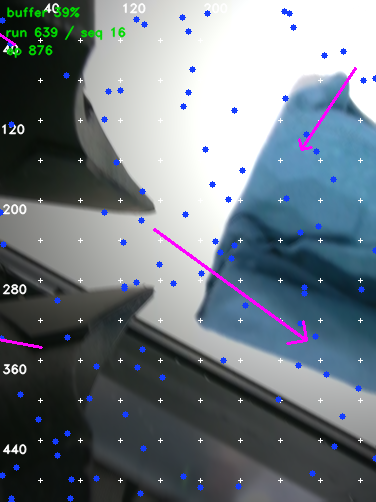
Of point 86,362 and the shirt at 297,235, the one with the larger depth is the shirt at 297,235.
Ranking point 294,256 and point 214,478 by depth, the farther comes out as point 214,478.
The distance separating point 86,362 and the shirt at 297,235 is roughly 16 cm.
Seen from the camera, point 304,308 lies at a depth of 17 cm.
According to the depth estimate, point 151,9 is 15 cm from the camera.
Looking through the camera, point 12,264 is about 36 cm away.
